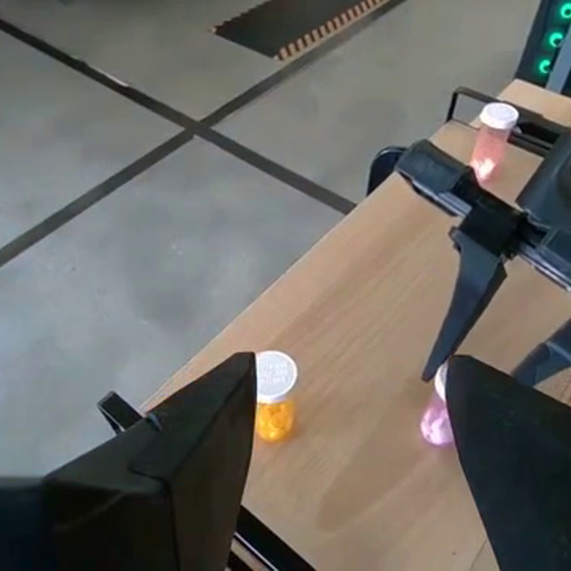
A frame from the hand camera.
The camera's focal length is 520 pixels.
Q1. Say whether the white cap at (273, 364) is left of the gripper.
A1. Yep

Q2. vertical distance from gripper axis to the small pink translucent bottle at (498, 116) (gripper frame)? No need to be exact. Reply in plain English.
A2. Relative to where the jaws point in the wrist view, the small pink translucent bottle at (498, 116) is 2 inches up.

Q3. How far in the gripper's pointing direction does the white cap at (273, 364) lie beyond the fingertips? No need to be exact. Reply in plain English.
A3. The fingertips would come level with the white cap at (273, 364) after a forward move of 5 inches.

Q4. If I wanted my jaws lined up with the small pink translucent bottle at (498, 116), how far would I slide sideways? No need to be exact. Reply in plain English.
A4. To line the gripper up with the small pink translucent bottle at (498, 116), it needs to move 5 inches to the right.

Q5. After a 30 inches push forward along its pointing axis, is the end effector still shy of the small pink translucent bottle at (498, 116)?
A5. Nope

